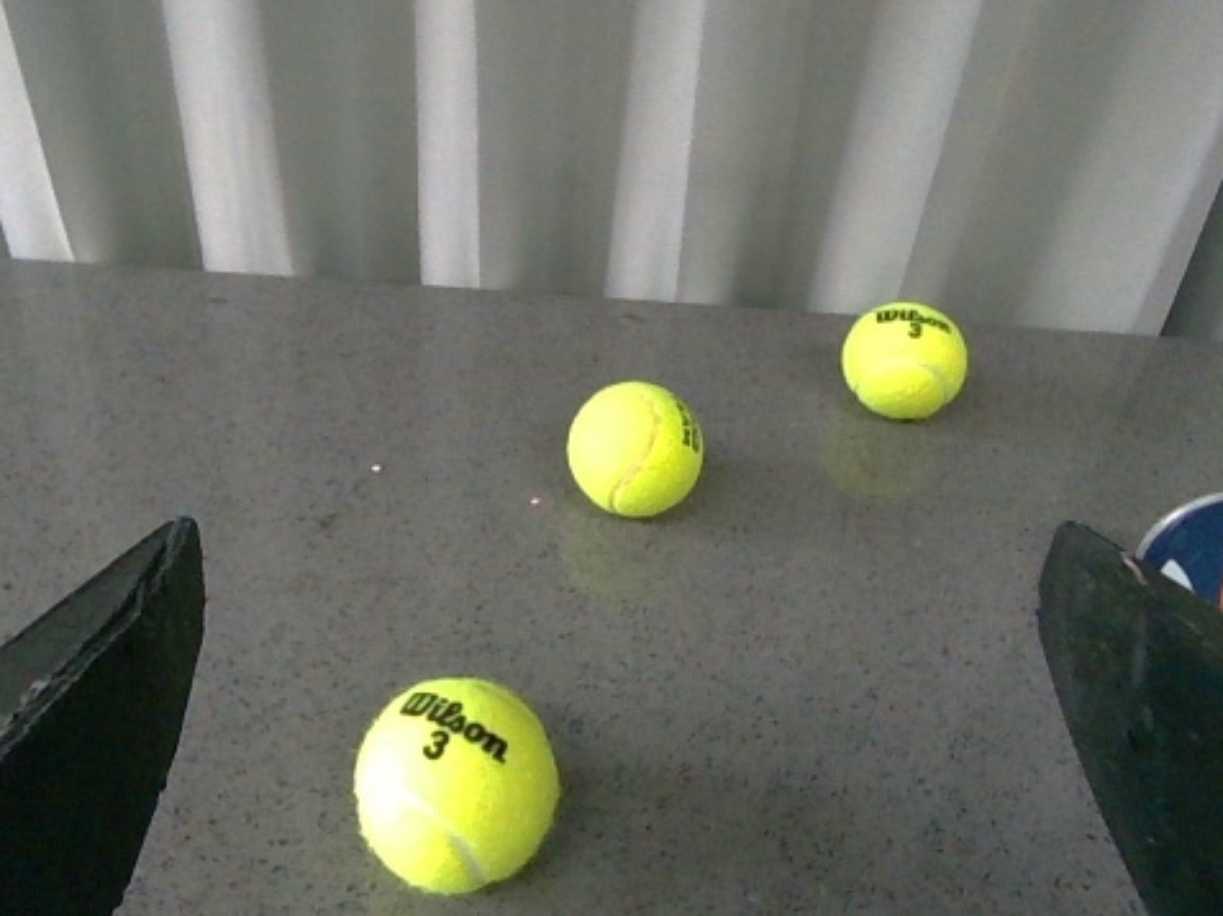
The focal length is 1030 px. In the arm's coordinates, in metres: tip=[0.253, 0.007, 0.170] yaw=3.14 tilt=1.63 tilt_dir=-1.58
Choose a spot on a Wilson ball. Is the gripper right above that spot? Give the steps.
Wilson ball: pixel (457, 781)
Where the gripper would land: below the image
Offset right in the image ≈ -0.021 m
Offset up in the image ≈ 0.145 m
Image right, in the arm's axes = (cos(yaw), sin(yaw)) = (cos(3.14), sin(3.14)) = (-1.000, 0.002)
Image up, in the arm's axes = (-sin(yaw), cos(yaw)) = (-0.002, -1.000)
Move = offset right × image right + offset up × image up = -0.021 × (-1.000, 0.002) + 0.145 × (-0.002, -1.000) = (0.021, -0.145) m
Target = tip + move = (0.253, 0.007) + (0.021, -0.145) = (0.274, -0.138) m
Distance to move = √(0.021² + (-0.145)²) = 0.147 m
Lined up (within 0.02 m)? 0.147 ≥ 0.02, so no
